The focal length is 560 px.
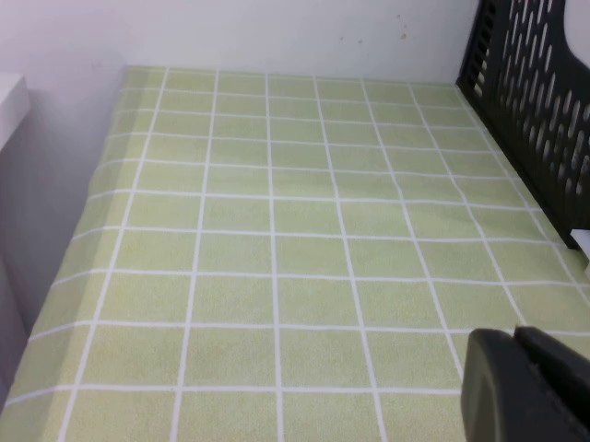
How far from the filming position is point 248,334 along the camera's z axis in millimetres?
310

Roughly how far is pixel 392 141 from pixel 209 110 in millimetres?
167

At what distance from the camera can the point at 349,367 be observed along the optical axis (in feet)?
0.982

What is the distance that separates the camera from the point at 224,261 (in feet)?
1.162

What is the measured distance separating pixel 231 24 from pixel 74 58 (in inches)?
6.29

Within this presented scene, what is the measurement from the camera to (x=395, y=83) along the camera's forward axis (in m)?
0.594

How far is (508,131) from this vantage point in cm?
49.3

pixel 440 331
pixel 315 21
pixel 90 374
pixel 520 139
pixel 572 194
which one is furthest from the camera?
pixel 315 21

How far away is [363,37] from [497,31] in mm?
128

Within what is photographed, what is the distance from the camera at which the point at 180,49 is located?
1.850ft

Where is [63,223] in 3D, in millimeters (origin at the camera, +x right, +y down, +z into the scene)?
(-285, -4, 688)

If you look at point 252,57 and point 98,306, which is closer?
point 98,306

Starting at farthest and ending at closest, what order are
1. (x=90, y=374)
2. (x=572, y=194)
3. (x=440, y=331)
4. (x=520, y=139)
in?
(x=520, y=139) > (x=572, y=194) > (x=440, y=331) > (x=90, y=374)

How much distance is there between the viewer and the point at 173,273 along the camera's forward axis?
34.2cm

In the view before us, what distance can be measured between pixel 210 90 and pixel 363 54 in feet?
0.541

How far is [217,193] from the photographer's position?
0.410 m

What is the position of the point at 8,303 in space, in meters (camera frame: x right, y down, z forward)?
(-0.345, 0.092, 0.677)

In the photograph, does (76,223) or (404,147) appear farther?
(76,223)

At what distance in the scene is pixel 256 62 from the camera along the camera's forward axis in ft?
1.899

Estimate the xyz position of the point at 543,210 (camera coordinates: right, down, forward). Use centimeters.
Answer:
(18.8, -1.2, 43.1)

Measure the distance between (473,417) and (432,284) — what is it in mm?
251

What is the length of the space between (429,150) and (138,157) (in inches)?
9.61

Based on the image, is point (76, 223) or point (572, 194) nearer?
point (572, 194)
